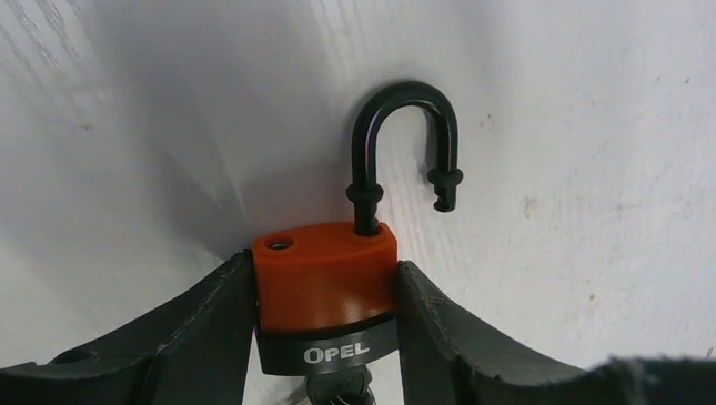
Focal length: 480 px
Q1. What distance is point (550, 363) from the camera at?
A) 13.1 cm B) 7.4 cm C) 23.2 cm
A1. B

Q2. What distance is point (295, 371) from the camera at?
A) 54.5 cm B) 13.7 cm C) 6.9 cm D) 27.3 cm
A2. B

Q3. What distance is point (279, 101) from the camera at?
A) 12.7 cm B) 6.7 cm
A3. A

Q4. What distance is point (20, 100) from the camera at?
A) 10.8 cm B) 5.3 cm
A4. A

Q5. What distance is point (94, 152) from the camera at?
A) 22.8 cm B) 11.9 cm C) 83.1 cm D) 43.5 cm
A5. B

